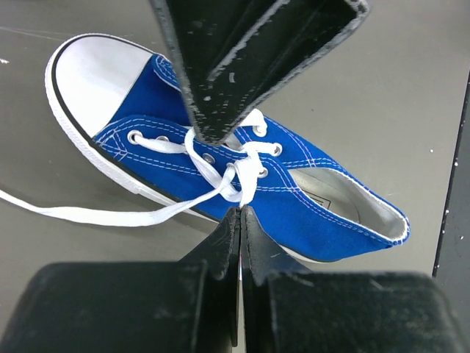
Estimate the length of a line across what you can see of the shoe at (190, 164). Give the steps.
Physical span: about 23.1 cm
Endpoints: (56, 117), (406, 239)
Apparent span = sqrt((406 - 56)^2 + (239 - 117)^2) = 371 px
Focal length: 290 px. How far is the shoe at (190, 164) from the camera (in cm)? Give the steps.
Distance from the camera = focal length * physical span / apparent span = 290 * 23.1 / 371 = 18.1 cm
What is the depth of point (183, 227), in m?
0.22
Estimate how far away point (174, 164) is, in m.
0.19
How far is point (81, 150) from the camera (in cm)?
18.6
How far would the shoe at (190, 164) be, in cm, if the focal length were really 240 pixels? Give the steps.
Distance from the camera = focal length * physical span / apparent span = 240 * 23.1 / 371 = 14.9 cm
